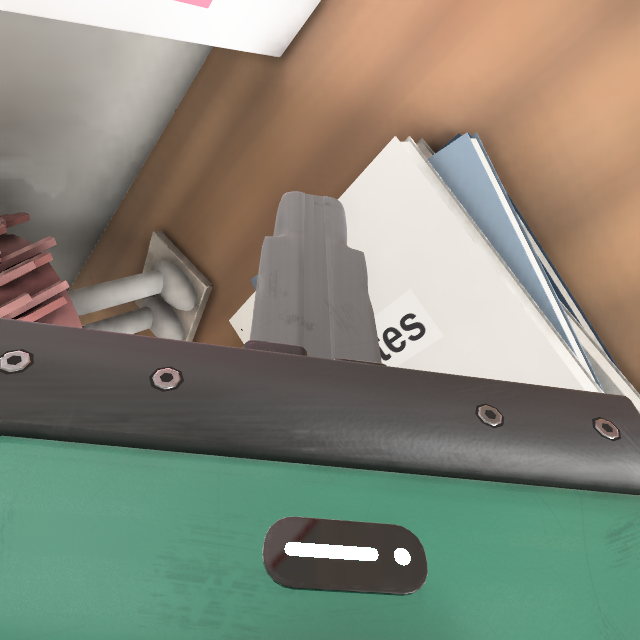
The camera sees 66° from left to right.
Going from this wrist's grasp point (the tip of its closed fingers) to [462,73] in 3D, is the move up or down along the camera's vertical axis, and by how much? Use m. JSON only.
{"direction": "up", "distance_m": 0.080}

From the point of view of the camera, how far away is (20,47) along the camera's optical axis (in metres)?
0.242

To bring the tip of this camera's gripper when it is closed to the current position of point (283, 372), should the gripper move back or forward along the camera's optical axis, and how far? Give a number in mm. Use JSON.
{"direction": "back", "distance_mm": 84}

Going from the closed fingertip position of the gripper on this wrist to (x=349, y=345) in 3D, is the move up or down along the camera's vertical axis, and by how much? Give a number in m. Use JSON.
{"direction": "down", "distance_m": 0.038}

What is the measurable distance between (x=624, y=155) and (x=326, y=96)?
15.0cm

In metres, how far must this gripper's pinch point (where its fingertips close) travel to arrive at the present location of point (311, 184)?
0.140

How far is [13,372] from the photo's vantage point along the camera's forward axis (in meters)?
0.067

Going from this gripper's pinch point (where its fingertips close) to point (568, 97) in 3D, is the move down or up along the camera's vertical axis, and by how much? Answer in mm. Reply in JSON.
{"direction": "up", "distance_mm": 59}

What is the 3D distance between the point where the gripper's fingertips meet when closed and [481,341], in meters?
0.090

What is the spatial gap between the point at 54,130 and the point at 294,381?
1.007ft

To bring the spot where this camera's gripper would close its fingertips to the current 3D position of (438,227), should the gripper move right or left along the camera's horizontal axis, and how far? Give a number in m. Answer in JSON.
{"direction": "right", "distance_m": 0.052}

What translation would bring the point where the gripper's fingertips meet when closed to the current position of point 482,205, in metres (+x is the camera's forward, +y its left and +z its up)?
(0.037, -0.069, 0.014)

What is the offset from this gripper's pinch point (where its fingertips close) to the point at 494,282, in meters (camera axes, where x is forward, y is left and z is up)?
(0.029, -0.072, -0.018)

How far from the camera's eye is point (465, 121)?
0.229 m

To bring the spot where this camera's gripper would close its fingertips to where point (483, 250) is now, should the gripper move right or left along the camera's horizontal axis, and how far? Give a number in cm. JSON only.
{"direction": "right", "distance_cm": 6.9}

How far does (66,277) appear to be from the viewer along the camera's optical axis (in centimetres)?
50.2

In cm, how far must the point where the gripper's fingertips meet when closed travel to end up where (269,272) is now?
4.9

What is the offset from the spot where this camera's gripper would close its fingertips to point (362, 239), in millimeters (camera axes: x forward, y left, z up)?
(61, -23, 4)

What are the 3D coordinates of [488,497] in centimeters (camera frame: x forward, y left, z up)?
(6.6, -2.3, -2.4)

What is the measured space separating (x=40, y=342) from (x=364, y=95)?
22.9 centimetres
